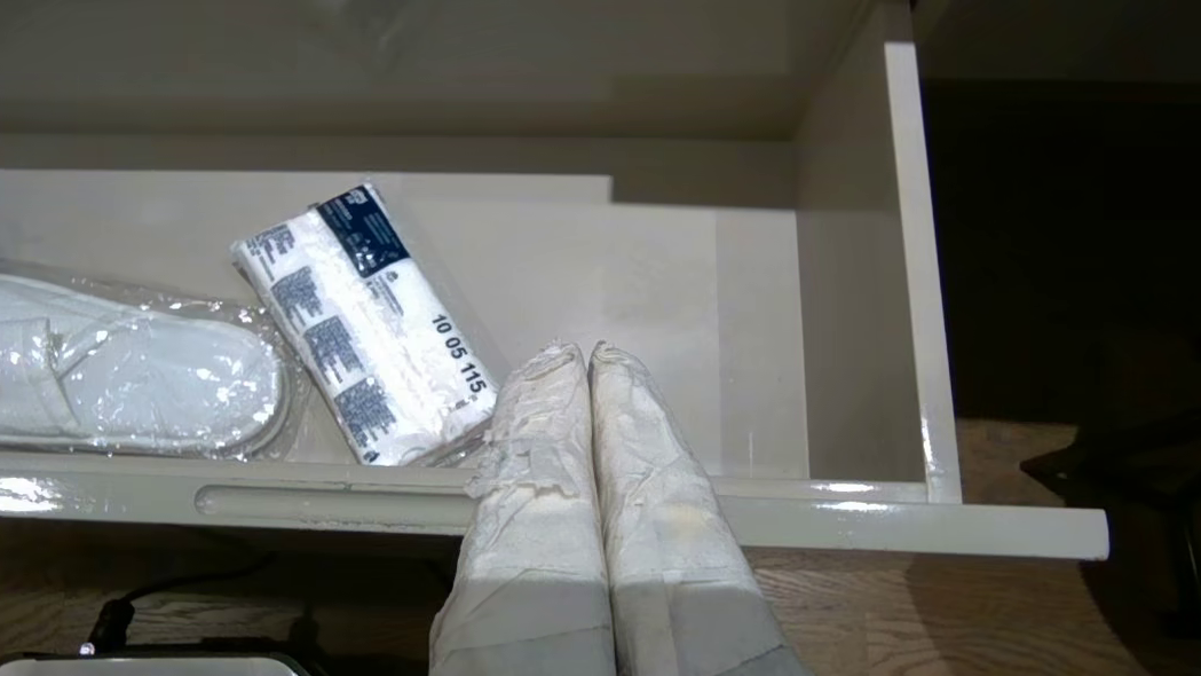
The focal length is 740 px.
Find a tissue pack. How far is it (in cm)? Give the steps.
Position in the image: (369, 322)
Endpoints: (310, 370), (434, 292)
Size in the image = √((434 − 310)² + (370 − 292)²) = 146 px
True size ≈ 9.5 cm
Distance from the camera = focal length × true size ÷ size in the image = 740 × 9.5 ÷ 146 = 48.2 cm
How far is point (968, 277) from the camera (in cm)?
93.3
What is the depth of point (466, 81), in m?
0.489
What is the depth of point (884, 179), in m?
0.388
